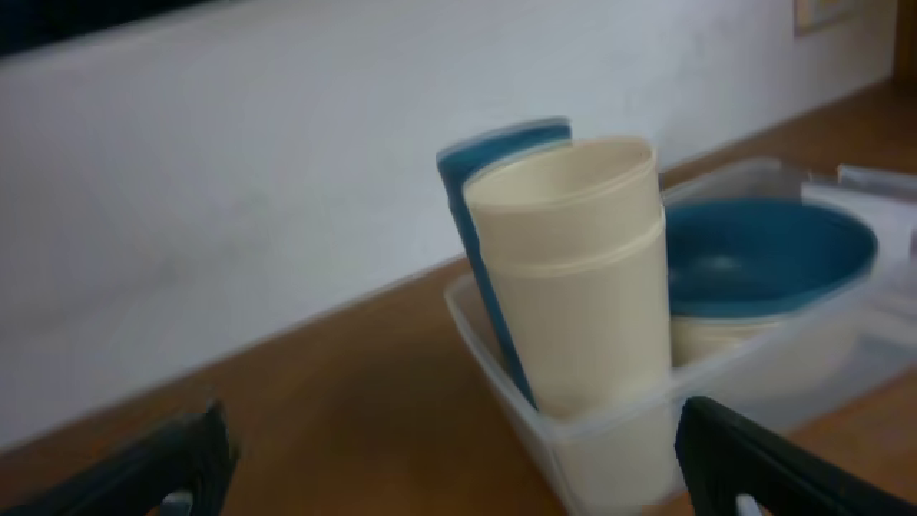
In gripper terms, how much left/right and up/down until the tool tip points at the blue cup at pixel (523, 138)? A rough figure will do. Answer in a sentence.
The gripper is lined up with the blue cup at pixel (523, 138) once it moves 0.04 m right and 0.01 m up.
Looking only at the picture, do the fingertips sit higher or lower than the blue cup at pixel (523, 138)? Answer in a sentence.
In the picture, the fingertips appear lower than the blue cup at pixel (523, 138).
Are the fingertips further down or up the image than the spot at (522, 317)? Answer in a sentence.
In the image, the fingertips appear further down.
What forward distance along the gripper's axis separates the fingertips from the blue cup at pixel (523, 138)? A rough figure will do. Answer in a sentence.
Ignoring sideways offset, the blue cup at pixel (523, 138) is ahead of the fingertips along the gripper's pointing direction by 0.23 m.
